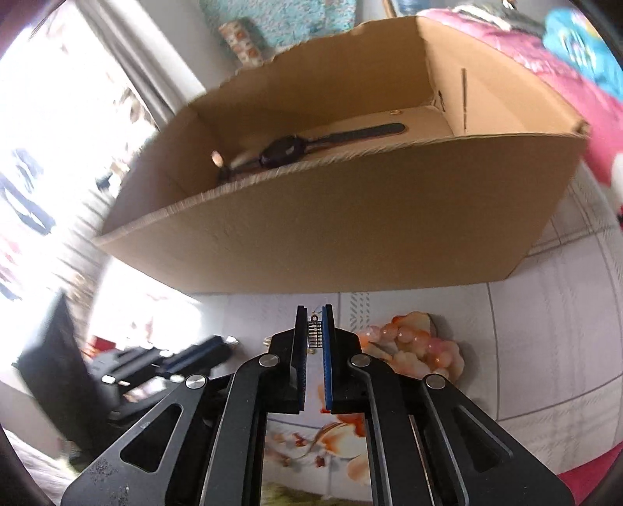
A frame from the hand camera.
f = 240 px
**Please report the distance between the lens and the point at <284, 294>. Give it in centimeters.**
19.8 cm

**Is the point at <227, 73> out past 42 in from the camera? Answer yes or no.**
yes

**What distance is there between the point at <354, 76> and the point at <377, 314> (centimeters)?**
22.7 cm

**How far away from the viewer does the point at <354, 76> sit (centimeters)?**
19.1 cm

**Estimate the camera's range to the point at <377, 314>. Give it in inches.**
6.4 in

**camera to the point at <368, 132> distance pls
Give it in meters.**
0.225 m

